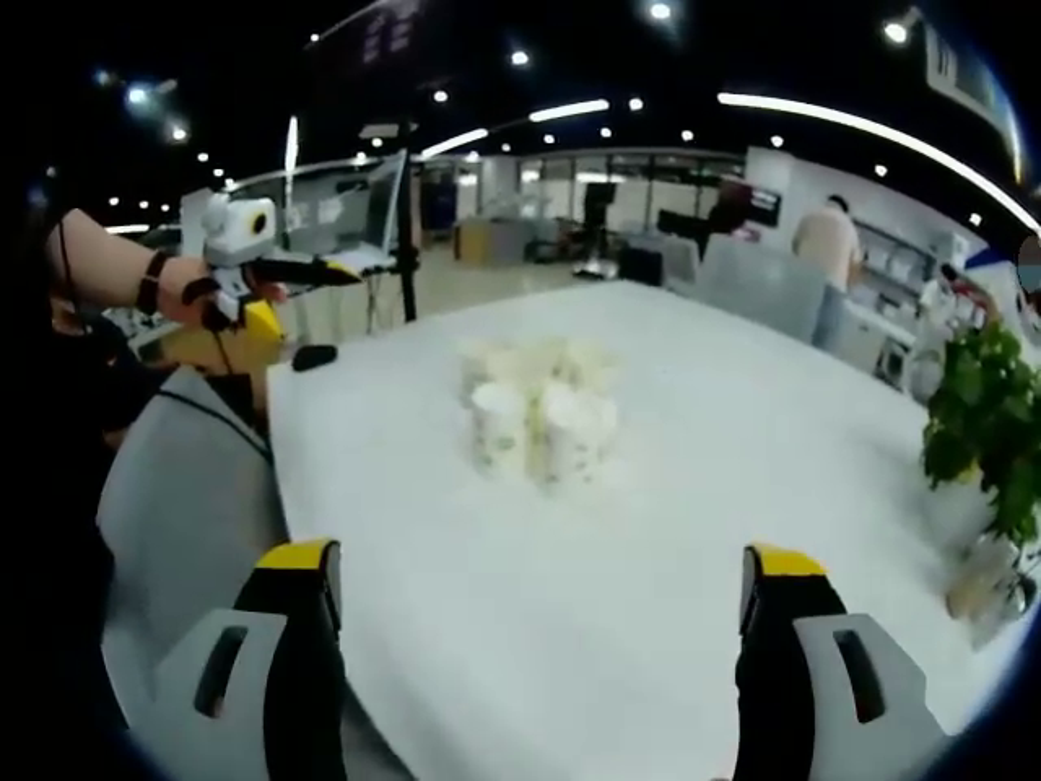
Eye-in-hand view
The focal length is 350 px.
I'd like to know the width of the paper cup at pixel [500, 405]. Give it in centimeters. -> ~5.1 cm.
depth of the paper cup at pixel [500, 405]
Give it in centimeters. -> ~31.7 cm.
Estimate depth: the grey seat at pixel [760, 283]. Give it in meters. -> ~0.918 m.
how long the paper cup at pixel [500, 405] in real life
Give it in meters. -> ~0.090 m.
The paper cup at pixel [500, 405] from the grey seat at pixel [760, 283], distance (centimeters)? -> ~104.0 cm.
